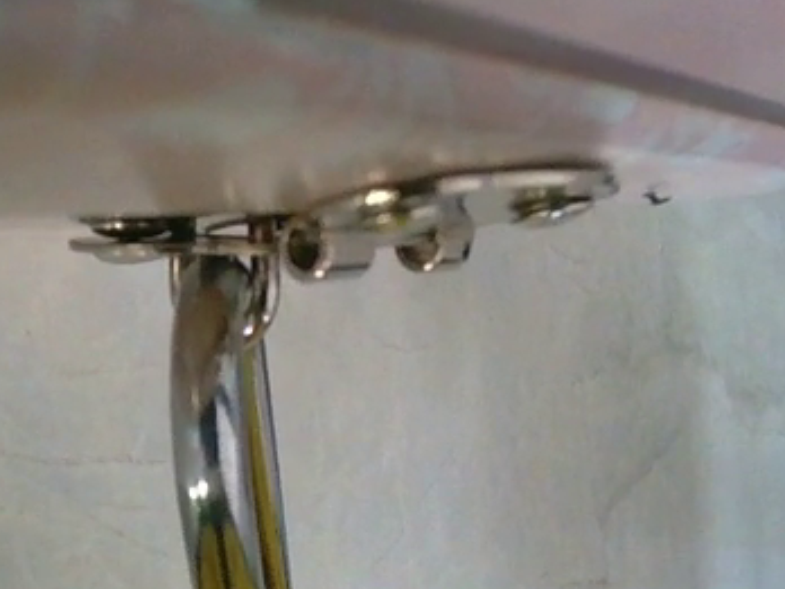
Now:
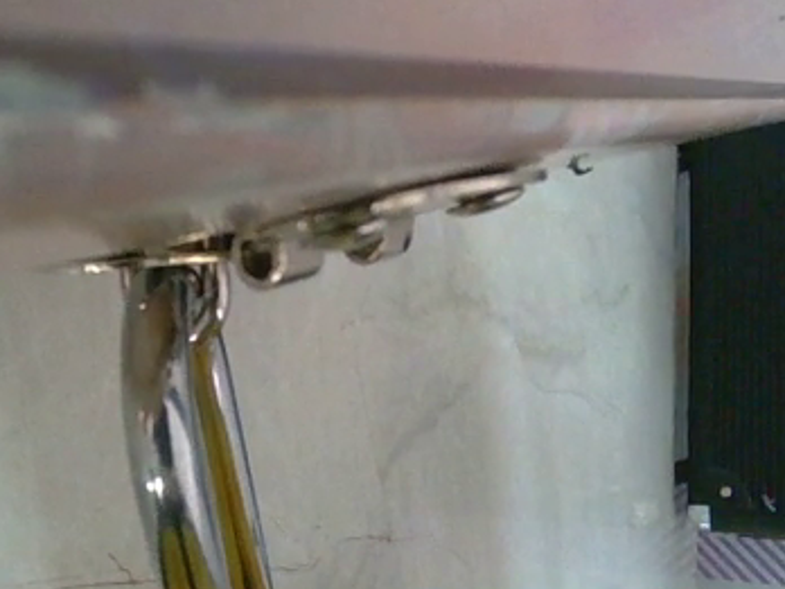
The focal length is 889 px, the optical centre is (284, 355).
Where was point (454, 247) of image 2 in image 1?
[671, 296]
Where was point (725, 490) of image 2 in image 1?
out of view
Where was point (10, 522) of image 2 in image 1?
[314, 574]
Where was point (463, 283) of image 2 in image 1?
[678, 330]
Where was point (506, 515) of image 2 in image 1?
[710, 557]
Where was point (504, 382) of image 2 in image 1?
[712, 425]
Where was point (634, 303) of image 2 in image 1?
out of view
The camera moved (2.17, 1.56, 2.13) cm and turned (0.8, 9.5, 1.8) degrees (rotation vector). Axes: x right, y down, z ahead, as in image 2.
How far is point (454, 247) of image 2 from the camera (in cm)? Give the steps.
In image 1: (671, 296)
Lens distortion: small
Without the rotation = (671, 296) rotated by (-0.8, -9.5, -1.8) degrees = (504, 302)
Shift in y = 302 - 247 = 55 px
Pixels from centre = 302 - 355 = -53 px
Depth = (focal length * move down - pixels from centre * move ahead) / shift = (889 * 1.56 - (-53) * 2.13) / 55 = (1386.84 - (-112.89)) / 55 = 1499.73 / 55 = 27.3 cm
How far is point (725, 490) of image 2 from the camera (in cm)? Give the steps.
In image 1: out of view, so can't triangulate
Estimated depth ≈ 53.7 cm
